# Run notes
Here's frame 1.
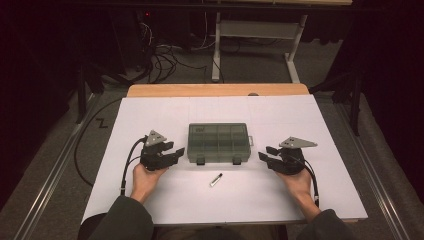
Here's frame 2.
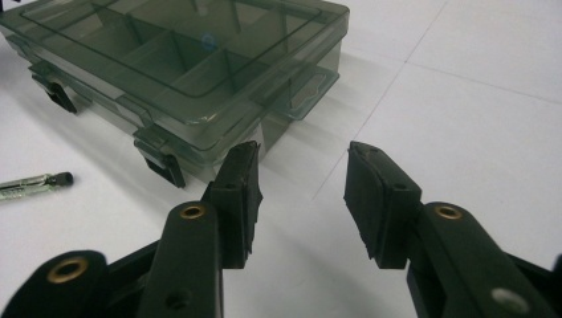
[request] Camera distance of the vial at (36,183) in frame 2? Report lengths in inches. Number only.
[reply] 6.5
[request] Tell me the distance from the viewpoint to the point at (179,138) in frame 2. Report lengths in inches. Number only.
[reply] 5.1
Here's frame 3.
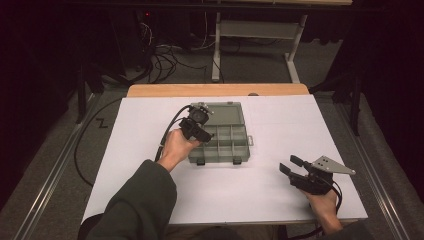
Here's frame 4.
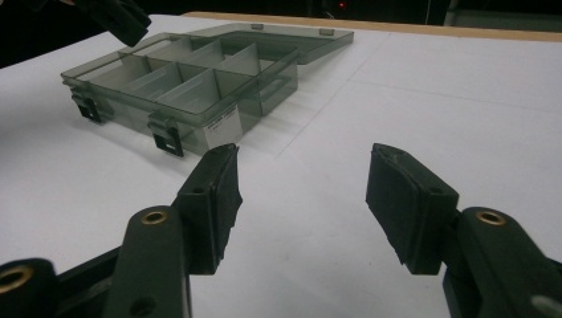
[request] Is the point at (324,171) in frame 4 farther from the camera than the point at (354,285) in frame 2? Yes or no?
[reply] Yes
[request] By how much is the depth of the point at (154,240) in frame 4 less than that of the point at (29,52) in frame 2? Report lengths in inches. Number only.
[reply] 4.9
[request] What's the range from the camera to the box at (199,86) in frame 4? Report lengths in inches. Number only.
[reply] 9.4
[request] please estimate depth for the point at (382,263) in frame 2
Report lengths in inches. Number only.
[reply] 3.1
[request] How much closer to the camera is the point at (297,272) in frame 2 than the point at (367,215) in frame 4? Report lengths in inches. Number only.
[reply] 1.3
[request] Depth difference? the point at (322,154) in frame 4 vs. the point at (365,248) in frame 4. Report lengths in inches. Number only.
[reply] 2.4
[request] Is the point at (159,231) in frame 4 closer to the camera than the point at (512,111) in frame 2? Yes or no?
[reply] Yes
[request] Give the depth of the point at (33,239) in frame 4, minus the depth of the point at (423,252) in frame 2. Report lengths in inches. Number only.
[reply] 4.3
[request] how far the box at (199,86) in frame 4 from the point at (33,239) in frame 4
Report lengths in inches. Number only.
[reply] 6.0
